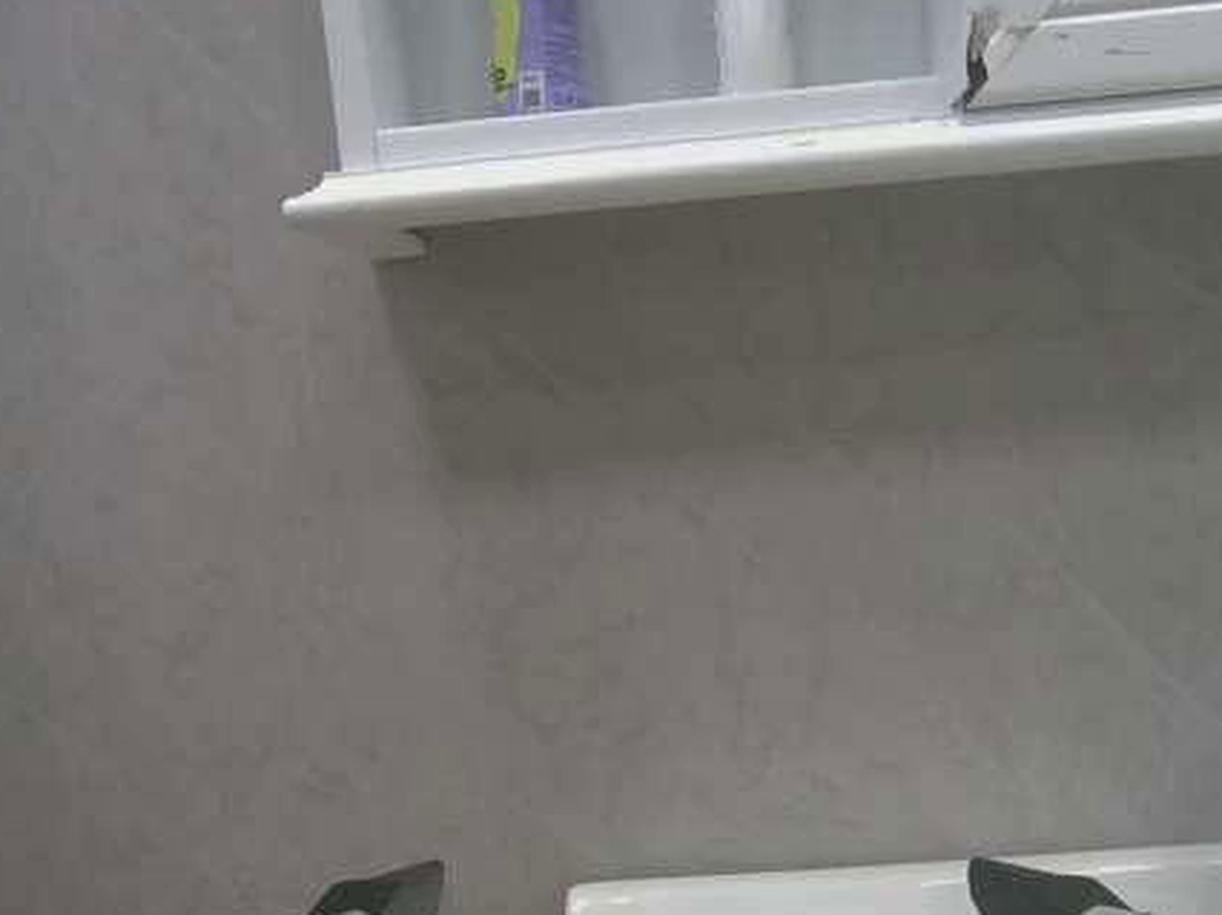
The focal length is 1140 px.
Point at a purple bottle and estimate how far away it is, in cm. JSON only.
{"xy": [534, 32], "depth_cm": 53.0}
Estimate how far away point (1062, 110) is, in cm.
47.9
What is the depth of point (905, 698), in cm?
65.0
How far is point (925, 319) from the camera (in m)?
0.61
